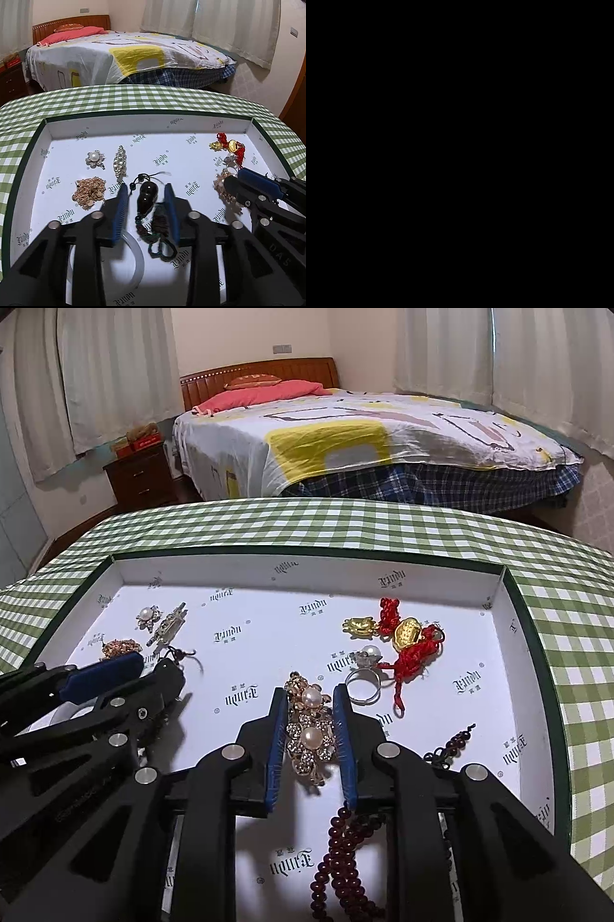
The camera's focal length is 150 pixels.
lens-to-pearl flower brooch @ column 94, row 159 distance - 5.8 inches
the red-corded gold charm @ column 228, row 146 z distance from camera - 7.5 inches
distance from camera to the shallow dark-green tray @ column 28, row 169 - 4.2 inches
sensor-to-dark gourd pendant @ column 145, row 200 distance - 4.7 inches
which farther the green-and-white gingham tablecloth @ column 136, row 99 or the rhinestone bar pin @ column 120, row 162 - the green-and-white gingham tablecloth
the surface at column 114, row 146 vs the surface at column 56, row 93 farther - the surface at column 56, row 93
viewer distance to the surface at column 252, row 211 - 3.2 inches
